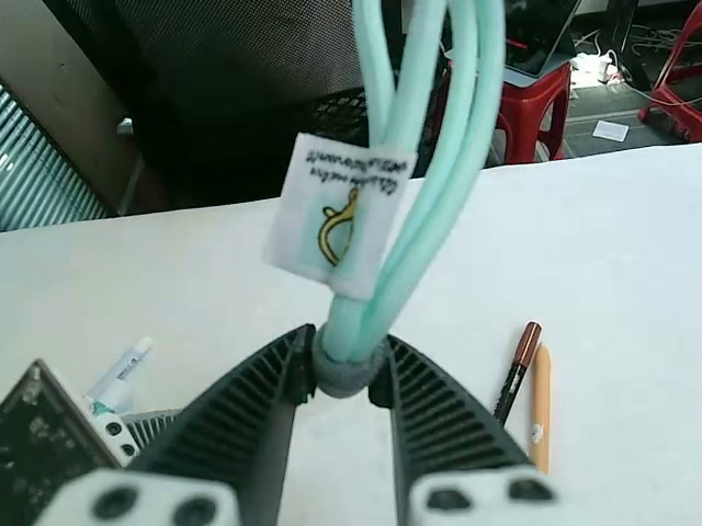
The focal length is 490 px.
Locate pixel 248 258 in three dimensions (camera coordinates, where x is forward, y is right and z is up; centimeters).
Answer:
(52.6, -12.2, 0.6)

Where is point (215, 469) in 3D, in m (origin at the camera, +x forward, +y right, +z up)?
(0.085, -0.025, -0.035)

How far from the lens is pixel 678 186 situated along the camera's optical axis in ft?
1.73

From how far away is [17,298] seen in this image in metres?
0.53

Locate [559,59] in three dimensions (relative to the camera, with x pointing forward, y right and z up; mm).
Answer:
(1246, 493, 511)

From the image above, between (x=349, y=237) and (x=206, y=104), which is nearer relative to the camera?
(x=349, y=237)

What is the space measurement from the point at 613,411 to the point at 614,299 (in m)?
0.11

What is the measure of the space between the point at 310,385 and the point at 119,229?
54.3cm

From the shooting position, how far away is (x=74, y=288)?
0.53 metres

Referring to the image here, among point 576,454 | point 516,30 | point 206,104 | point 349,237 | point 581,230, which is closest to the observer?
point 349,237

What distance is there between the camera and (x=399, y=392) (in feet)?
0.36

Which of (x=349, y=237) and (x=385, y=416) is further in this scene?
(x=385, y=416)

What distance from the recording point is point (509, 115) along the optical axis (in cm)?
123.2

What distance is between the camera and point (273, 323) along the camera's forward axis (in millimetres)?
461

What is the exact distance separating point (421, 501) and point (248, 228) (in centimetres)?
51.0

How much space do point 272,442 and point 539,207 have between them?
19.01 inches

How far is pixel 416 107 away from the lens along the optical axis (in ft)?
0.35

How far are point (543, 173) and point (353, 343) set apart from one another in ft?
1.65

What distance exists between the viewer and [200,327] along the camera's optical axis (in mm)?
469

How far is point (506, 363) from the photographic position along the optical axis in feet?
1.32

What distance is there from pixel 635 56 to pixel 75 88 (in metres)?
2.05

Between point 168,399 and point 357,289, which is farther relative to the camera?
point 168,399

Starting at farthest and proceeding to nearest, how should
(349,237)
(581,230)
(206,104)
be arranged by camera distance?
(206,104) → (581,230) → (349,237)
